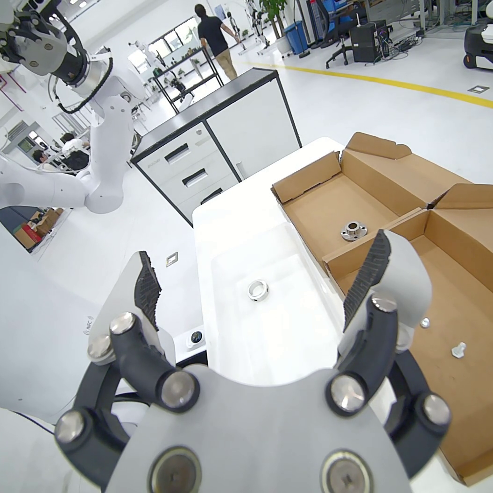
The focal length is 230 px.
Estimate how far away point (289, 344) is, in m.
0.408
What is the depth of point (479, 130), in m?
1.426
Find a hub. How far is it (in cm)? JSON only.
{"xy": [351, 230], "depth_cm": 48.9}
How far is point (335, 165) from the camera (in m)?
0.649
